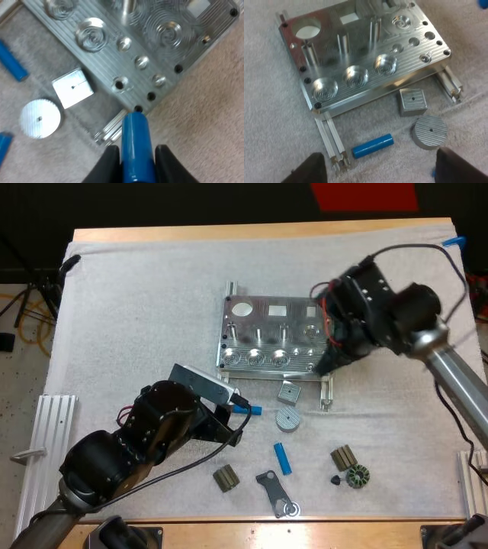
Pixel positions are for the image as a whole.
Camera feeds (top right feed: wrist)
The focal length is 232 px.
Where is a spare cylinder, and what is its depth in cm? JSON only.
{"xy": [373, 145], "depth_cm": 36.0}
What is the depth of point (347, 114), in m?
0.396
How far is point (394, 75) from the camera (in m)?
0.365
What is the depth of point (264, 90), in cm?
41.0
